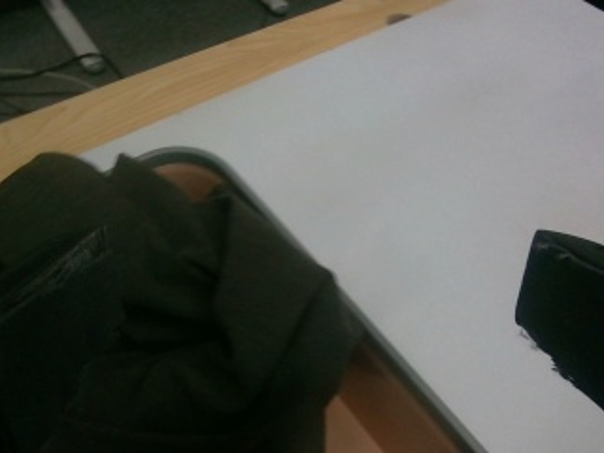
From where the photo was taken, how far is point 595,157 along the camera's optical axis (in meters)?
0.43

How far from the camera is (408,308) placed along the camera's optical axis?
308 millimetres

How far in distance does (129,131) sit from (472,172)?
1.064ft

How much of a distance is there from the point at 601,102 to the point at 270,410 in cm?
52.3

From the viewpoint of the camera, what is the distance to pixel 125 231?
0.18 m

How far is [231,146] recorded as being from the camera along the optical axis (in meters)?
0.37

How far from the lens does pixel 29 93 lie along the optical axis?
1326mm

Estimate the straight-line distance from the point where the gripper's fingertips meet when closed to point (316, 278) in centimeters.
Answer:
6.3

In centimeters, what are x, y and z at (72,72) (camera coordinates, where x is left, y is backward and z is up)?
(81.4, -139.9, 54.6)

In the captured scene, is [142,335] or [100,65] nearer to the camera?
[142,335]

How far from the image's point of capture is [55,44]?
146.1 centimetres

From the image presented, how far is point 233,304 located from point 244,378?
27mm

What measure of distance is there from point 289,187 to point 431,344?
0.17 metres

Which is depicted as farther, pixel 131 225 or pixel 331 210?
pixel 331 210

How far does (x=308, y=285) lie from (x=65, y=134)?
0.31m

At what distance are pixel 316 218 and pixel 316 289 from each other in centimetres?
17.1

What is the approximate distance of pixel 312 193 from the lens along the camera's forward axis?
0.35 m

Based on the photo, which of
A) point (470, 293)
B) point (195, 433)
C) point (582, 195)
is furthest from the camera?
point (582, 195)

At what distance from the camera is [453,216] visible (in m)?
0.36

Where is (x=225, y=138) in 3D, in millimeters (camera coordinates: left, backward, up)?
(70, -372, 80)

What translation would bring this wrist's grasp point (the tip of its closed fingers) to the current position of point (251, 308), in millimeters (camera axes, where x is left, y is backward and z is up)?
(22, -45, -24)

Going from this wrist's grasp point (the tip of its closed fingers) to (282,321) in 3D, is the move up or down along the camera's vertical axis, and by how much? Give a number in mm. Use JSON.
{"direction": "down", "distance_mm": 30}

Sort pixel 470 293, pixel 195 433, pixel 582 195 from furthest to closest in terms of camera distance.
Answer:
pixel 582 195 → pixel 470 293 → pixel 195 433

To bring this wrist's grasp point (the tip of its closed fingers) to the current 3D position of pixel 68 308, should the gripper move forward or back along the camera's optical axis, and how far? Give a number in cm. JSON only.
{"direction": "back", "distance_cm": 4.6}

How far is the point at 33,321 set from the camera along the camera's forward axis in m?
0.06

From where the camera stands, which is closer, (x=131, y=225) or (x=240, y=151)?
(x=131, y=225)

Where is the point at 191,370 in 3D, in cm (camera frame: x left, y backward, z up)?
(4.4, -16.0, -5.7)
